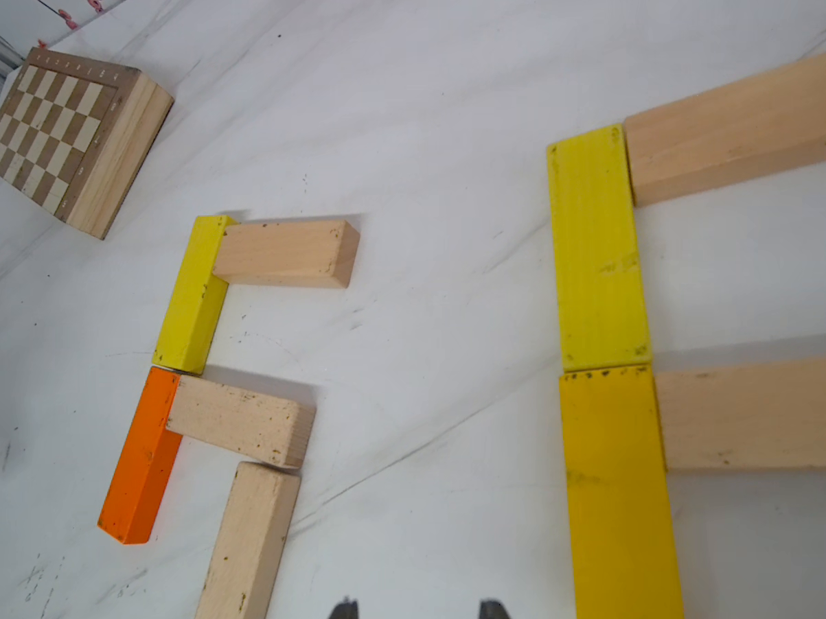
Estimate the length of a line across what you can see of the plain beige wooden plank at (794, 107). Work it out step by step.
Physical size ≈ 3.2 cm
Opposite edges: (781, 67), (812, 163)
Apparent size = √((812 − 781)² + (163 − 67)²) = 101 px
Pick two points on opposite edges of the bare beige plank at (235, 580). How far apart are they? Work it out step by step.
Physical size ≈ 3.1 cm
Opposite edges: (208, 573), (271, 589)
Apparent size = √((271 − 208)² + (589 − 573)²) = 65 px
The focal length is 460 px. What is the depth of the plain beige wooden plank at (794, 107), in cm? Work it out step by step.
Depth = focal length × physical size ÷ apparent size = 460 × 3.2 ÷ 101 = 14.6 cm
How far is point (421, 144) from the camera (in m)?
0.239
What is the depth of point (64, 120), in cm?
37.9
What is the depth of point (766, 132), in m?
0.153
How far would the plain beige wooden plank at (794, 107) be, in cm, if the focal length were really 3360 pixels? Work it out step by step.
Depth = focal length × physical size ÷ apparent size = 3360 × 3.2 ÷ 101 = 106.5 cm
